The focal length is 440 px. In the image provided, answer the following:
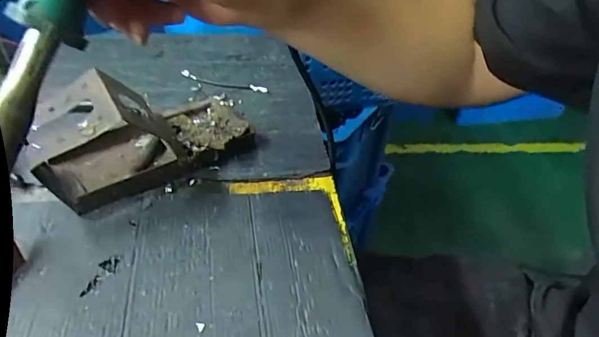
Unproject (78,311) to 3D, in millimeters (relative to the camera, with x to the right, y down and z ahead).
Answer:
(-133, 86, 265)

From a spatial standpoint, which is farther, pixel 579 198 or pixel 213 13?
pixel 579 198

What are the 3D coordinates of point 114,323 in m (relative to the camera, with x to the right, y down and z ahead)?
(-0.110, 0.092, 0.261)

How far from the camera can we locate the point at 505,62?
0.338 m

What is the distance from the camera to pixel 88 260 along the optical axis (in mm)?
295

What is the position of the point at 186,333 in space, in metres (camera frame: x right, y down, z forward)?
(-0.067, 0.098, 0.260)

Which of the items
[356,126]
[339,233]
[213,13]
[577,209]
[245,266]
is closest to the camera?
[213,13]

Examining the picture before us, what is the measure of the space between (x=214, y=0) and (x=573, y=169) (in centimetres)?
143.4

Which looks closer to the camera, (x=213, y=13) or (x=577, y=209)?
(x=213, y=13)

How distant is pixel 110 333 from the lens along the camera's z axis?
256mm

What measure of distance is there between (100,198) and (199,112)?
0.141m

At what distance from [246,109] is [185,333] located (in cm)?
25.7

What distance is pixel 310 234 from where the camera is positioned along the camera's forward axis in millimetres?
329

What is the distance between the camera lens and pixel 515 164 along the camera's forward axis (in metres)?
1.332

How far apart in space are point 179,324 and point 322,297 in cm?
9.0

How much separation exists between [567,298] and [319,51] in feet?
1.022

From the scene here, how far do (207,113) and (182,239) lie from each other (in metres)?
0.160

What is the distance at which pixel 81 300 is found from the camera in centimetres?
27.1

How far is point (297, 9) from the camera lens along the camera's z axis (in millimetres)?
272

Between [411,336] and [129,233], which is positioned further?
[411,336]

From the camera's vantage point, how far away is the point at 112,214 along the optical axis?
33.1cm

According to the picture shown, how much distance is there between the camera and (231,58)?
0.518 metres

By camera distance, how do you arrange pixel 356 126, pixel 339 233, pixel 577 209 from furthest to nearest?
pixel 577 209 → pixel 356 126 → pixel 339 233
